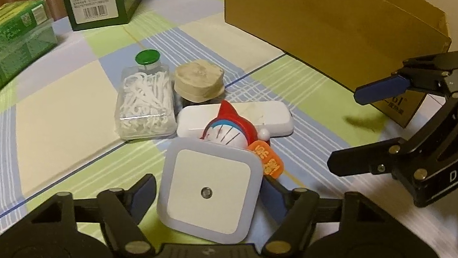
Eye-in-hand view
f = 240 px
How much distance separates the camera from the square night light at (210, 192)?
About 149 millimeters.
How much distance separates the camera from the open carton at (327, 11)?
About 243 millimeters.
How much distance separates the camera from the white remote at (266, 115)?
About 227 millimeters.
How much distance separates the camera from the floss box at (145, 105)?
About 224 millimeters.
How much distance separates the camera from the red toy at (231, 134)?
About 178 millimeters.
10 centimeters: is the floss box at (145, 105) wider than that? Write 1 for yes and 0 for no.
0
